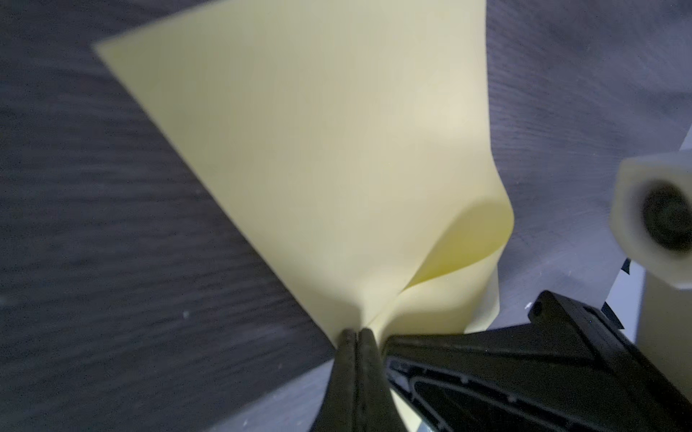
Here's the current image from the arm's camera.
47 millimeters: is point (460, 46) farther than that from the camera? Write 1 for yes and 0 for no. 1
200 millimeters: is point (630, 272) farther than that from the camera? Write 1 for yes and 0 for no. 1
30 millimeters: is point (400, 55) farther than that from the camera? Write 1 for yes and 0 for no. 1
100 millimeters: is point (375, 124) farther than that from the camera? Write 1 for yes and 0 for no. 0
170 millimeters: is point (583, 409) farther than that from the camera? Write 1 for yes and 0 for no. 0
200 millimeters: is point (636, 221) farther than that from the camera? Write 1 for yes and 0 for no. 0
